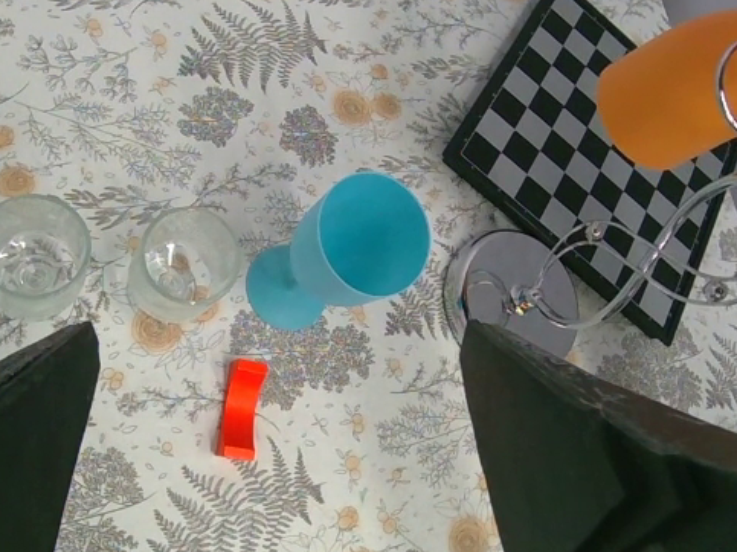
Q1. Which object lies further away from the lens, pixel (299, 180) or pixel (592, 452)?
A1. Pixel (299, 180)

Q2. How much further away from here is pixel (566, 136) than pixel (408, 507)? Answer in inches.
A2. About 6.4 inches

Q3. Pixel (521, 372) vs pixel (409, 301), which is nearer the lens?
A3. Pixel (521, 372)

Q4. I want to know how far pixel (566, 136) is from pixel (521, 372). Answer in inches.
A4. About 26.3 inches

Q5. How far from the camera would you say pixel (118, 418) is? Answer in inches.
A5. About 18.9 inches

Q6. What is the true 3D distance from pixel (409, 301) to pixel (408, 507)? Answer in inches.
A6. About 7.1 inches

